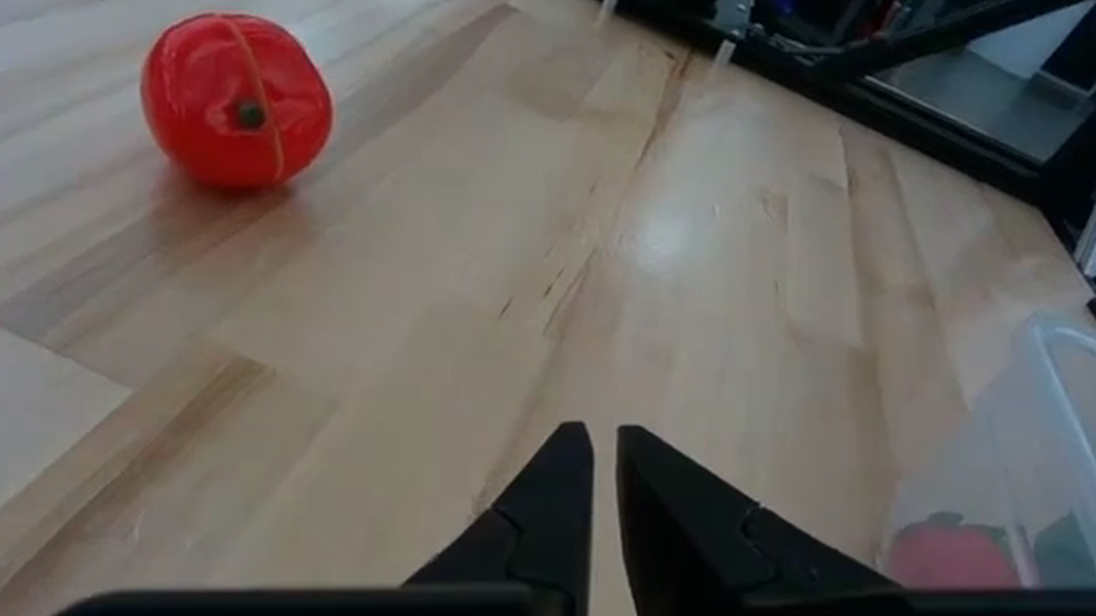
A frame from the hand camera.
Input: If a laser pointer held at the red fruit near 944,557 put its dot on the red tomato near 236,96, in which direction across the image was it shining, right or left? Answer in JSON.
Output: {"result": "left"}
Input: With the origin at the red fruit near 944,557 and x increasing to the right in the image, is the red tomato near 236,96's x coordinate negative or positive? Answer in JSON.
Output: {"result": "negative"}
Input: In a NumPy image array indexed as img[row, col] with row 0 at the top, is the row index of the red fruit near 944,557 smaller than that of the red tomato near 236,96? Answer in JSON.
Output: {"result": "no"}
